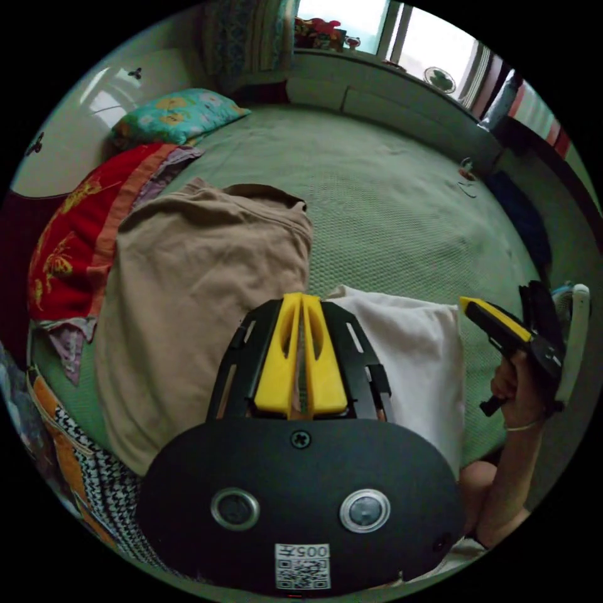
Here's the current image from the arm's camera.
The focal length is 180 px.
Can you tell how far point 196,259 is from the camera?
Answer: 16.8 centimeters
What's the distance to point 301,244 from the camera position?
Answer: 20.7 centimeters
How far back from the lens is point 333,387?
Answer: 6.8 centimeters
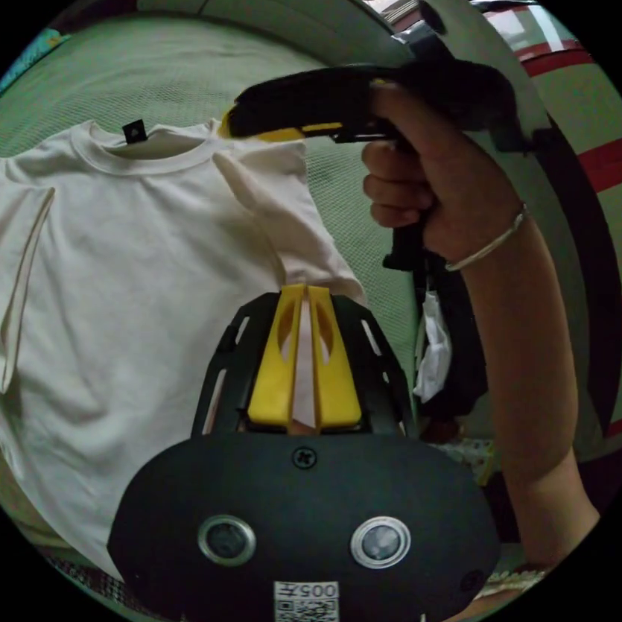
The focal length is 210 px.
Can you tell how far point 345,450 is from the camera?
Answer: 5.0 centimeters
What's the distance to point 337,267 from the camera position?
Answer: 27.4 centimeters
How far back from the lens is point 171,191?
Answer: 16.9 centimeters
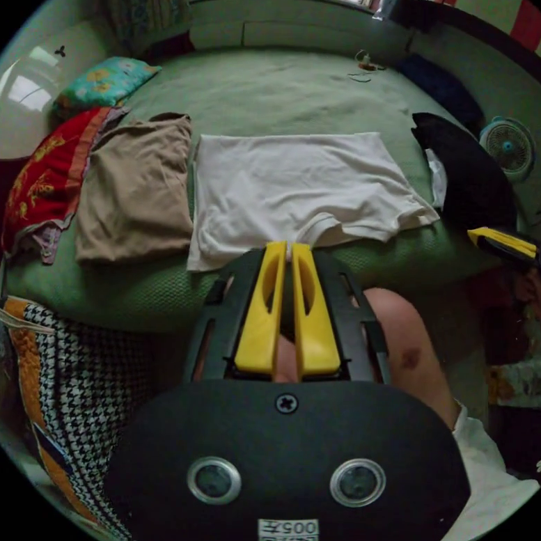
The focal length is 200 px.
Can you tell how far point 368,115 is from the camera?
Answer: 49.4 centimeters
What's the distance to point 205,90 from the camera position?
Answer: 54.6 centimeters
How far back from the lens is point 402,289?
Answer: 38.6 centimeters
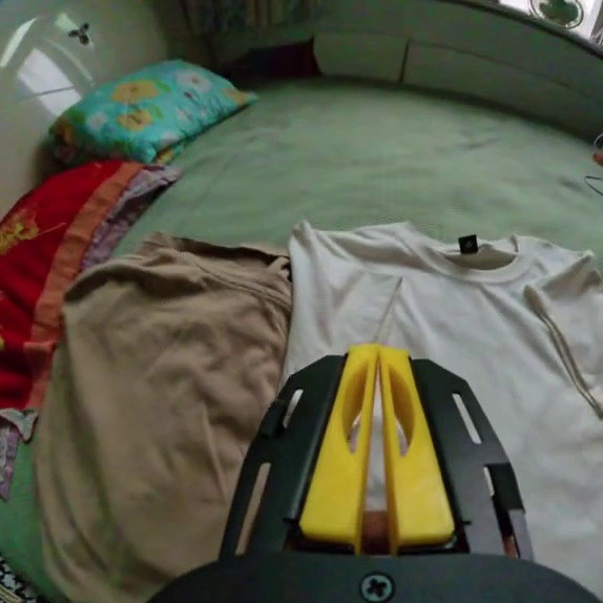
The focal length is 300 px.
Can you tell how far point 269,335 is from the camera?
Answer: 28.3 centimeters
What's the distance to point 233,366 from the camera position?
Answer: 26.1 centimeters
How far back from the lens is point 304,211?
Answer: 47.9 centimeters
